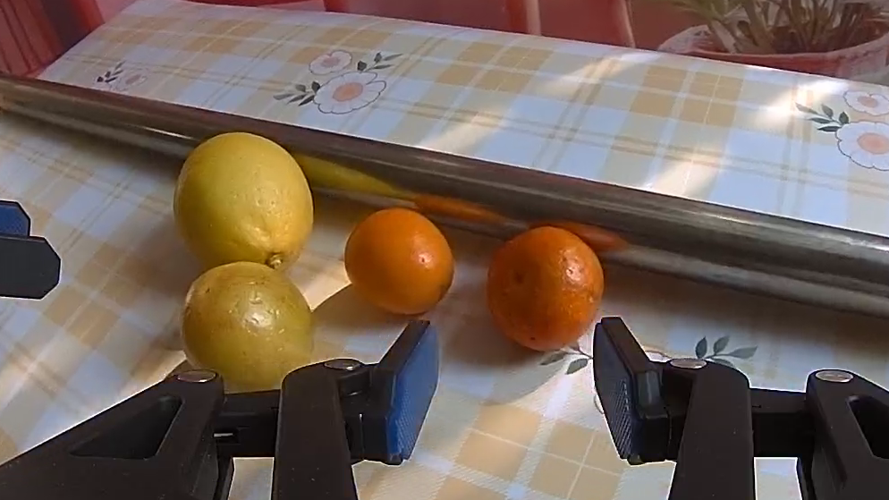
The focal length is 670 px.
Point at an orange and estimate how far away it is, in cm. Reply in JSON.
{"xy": [546, 276], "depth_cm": 20.3}
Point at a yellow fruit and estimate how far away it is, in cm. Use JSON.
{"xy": [243, 199], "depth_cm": 22.6}
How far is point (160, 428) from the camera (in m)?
0.074
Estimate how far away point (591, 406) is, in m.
0.200
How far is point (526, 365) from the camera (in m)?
0.215
